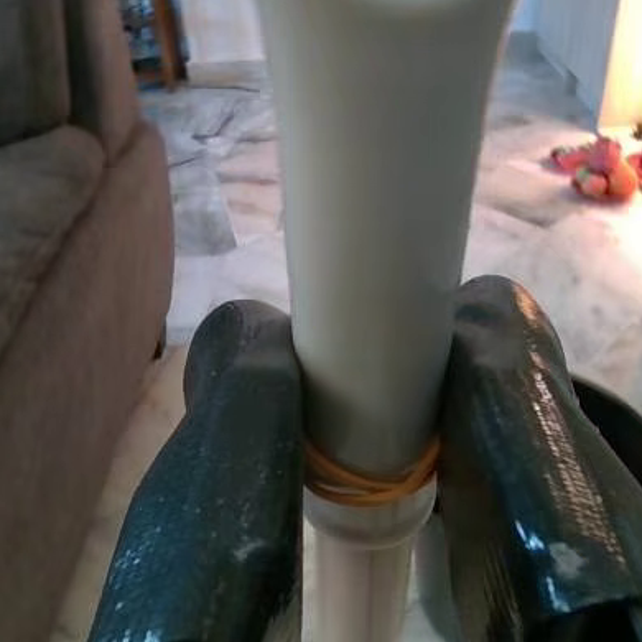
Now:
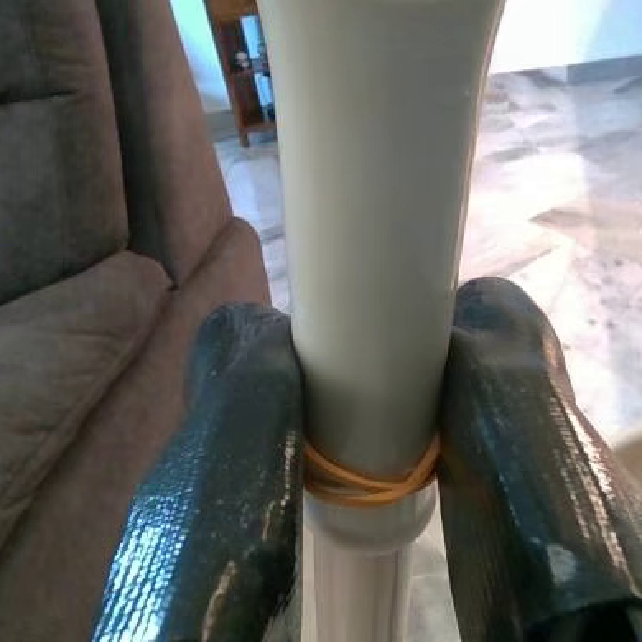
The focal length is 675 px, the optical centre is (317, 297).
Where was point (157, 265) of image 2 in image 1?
[95, 141]
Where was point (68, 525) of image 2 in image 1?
[63, 306]
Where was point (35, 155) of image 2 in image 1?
[5, 30]
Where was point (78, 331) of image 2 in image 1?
[51, 172]
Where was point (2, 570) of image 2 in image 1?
[32, 317]
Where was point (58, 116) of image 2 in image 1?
out of view
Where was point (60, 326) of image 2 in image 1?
[36, 167]
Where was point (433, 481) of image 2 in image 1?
on the gripper
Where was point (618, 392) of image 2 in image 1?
hidden
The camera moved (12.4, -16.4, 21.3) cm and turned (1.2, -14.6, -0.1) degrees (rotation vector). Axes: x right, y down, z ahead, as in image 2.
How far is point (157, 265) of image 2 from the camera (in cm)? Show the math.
Match in image 1: (95, 141)
Lens distortion: small
With the camera's turn undone = (95, 141) rotated by (-1.2, 14.6, 0.1) degrees = (275, 163)
Disparity in x = 275 - 157 = 118 px
Pixels from centre = 275 - 317 = -42 px
Depth = (focal length × move right - pixels from centre × move ahead) / disparity = (675 × 12.4 - (-42) × 21.3) / 118 = (8370 - (-894.6)) / 118 = 9264.6 / 118 = 78.5 cm
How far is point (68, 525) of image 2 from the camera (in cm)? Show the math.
Match in image 1: (63, 306)
Lens distortion: small
With the camera's turn undone = (63, 306) rotated by (-1.2, 14.6, 0.1) degrees = (246, 319)
Disparity in y = 319 - 525 = -206 px
Pixels from centre = 319 - 297 = 22 px
Depth = (focal length × move down - pixels from centre × move ahead) / disparity = (675 × (-16.4) - 22 × 21.3) / (-206) = (-11070 - 468.6) / (-206) = -11538.6 / (-206) = 56.0 cm
